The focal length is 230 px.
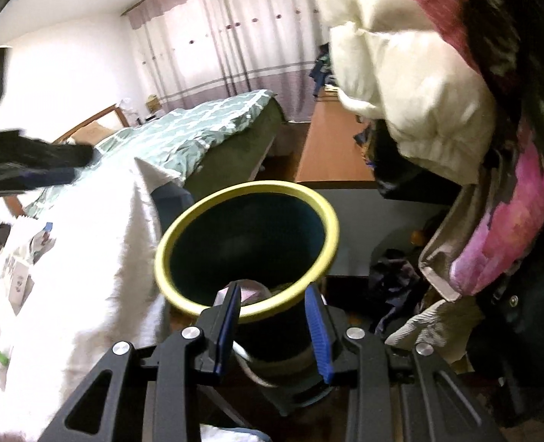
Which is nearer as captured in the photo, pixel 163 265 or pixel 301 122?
pixel 163 265

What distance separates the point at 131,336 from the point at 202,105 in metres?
2.36

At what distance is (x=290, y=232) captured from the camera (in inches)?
14.98

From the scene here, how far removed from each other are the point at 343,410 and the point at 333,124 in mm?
1100

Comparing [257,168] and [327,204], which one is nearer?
[327,204]

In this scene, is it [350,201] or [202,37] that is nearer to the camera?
[350,201]

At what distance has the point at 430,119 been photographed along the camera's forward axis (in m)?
0.14

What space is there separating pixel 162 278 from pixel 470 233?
33.6cm

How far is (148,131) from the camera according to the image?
1841mm

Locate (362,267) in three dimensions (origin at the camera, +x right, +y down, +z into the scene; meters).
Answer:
(0.300, 0.150, 0.719)

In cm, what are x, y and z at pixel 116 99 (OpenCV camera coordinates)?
(-214.6, -172.0, 239.2)

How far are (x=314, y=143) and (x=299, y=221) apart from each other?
1.663ft

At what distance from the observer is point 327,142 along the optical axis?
75.4 cm

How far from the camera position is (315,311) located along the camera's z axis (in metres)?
0.09

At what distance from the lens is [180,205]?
59.8 centimetres

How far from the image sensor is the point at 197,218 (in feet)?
1.16

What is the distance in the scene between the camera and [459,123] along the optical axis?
0.12 meters

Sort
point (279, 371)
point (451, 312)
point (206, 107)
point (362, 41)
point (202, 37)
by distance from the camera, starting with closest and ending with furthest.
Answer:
point (362, 41), point (451, 312), point (279, 371), point (206, 107), point (202, 37)

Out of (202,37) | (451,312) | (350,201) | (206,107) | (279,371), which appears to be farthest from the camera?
(202,37)

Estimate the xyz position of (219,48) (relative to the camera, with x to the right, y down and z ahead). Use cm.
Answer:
(-65.4, -219.2, 230.6)

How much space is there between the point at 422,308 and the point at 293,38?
112.30 inches

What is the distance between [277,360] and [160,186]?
1.554 ft

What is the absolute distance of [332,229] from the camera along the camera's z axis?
0.832 feet
